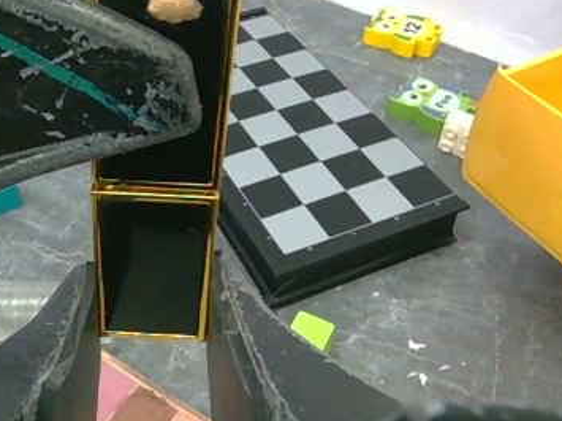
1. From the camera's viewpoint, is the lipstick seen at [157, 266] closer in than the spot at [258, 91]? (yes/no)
Yes.
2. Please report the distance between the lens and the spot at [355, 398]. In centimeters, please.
Approximately 7.9 centimeters.
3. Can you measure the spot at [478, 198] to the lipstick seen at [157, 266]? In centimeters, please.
Around 48.8 centimeters, point to point.
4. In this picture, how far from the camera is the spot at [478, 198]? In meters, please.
Estimated at 0.581 meters.
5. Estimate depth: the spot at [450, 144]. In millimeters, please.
611 millimeters, roughly.
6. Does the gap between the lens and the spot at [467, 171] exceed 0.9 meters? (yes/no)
No.
